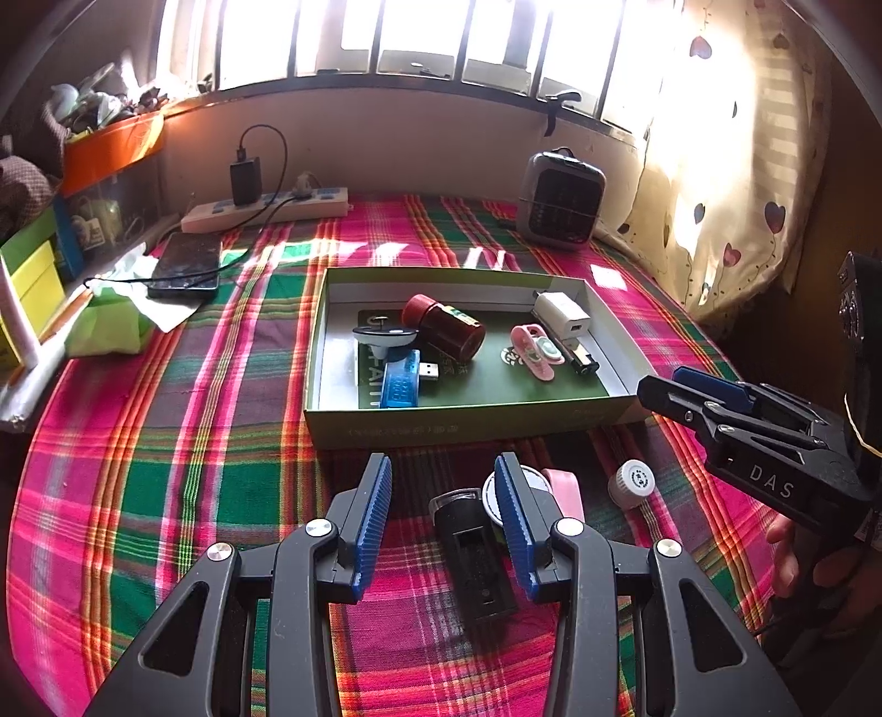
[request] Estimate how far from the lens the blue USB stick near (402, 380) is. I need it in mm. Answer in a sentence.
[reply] The blue USB stick near (402, 380) appears at a camera distance of 207 millimetres.
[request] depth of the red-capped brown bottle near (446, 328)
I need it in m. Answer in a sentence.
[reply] The red-capped brown bottle near (446, 328) lies at roughly 0.230 metres from the camera.
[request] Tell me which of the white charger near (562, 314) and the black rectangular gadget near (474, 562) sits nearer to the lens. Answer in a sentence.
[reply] Between the white charger near (562, 314) and the black rectangular gadget near (474, 562), the one more in the foreground is the black rectangular gadget.
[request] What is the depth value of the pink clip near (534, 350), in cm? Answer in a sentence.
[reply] From the lens, the pink clip near (534, 350) is about 24.4 centimetres away.
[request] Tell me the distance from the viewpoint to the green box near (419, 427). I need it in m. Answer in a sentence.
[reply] The estimated depth of the green box near (419, 427) from the camera is 0.179 metres.
